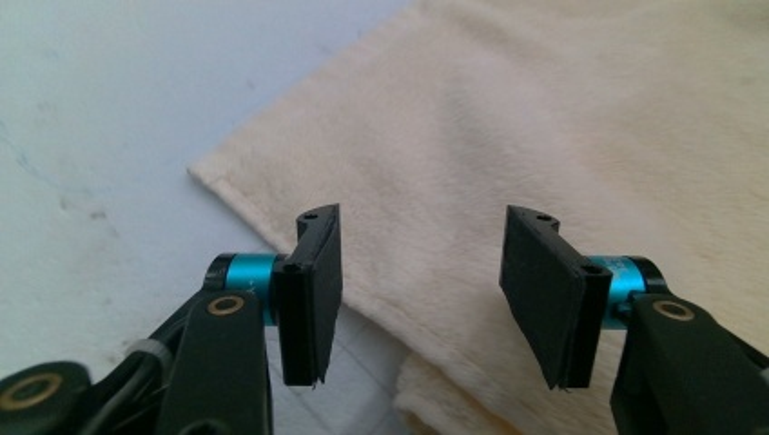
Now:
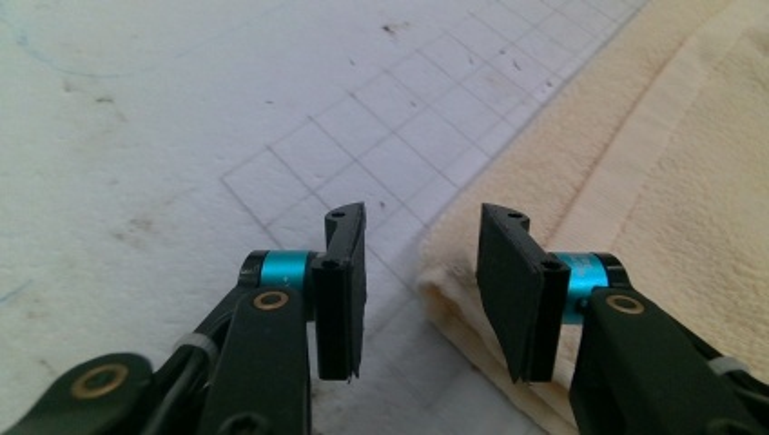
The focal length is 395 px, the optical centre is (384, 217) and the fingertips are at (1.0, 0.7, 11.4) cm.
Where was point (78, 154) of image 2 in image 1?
[73, 276]
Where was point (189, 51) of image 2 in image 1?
[178, 156]
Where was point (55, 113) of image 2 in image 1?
[52, 232]
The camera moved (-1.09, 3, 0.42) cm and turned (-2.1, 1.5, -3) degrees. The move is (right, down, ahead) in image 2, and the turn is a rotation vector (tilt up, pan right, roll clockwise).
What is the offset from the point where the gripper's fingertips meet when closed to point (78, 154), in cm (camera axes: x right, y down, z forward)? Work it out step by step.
Same point in image 1: (73, 276)
Lens distortion: small
Without the rotation = (73, 276) rotated by (2.1, -1.5, 3) degrees = (55, 246)
Disparity in y = 246 - 154 = 92 px
Pixels from centre = 246 - 217 = 29 px
Depth = (focal length × move down - pixels from centre × move ahead) / disparity = (395 × 3 - 29 × 0.42) / 92 = (1185 - 12.18) / 92 = 1172.82 / 92 = 12.7 cm
Right of the camera ≈ -10.0 cm
Down from the camera ≈ -2.0 cm
Offset = (right, down, depth) - fingertips = (-10.0, -2.0, 12.7) - (1.0, 0.7, 11.4) = (-11.0, -2.7, 1.3) cm
Between the fingers? no
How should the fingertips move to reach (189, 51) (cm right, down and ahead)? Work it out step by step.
Same point in image 1: (178, 156)
Lens distortion: small
Without the rotation = (178, 156) rotated by (2.1, -1.5, 3) degrees = (167, 129)
Disparity in y = 129 - 51 = 78 px
Pixels from centre = 129 - 217 = -88 px
Depth = (focal length × move down - pixels from centre × move ahead) / disparity = (395 × 3 - (-88) × 0.42) / 78 = (1185 - (-36.96)) / 78 = 1221.96 / 78 = 15.7 cm
Right of the camera = (x - centre x) × depth / focal length = (189 - 384) × 15.7 / 395 = -7.8 cm
Down from the camera = (y - centre y) × depth / focal length = (51 - 217) × 15.7 / 395 = -6.6 cm
Offset = (right, down, depth) - fingertips = (-7.8, -6.6, 15.7) - (1.0, 0.7, 11.4) = (-8.8, -7.3, 4.3) cm
Between the fingers? no
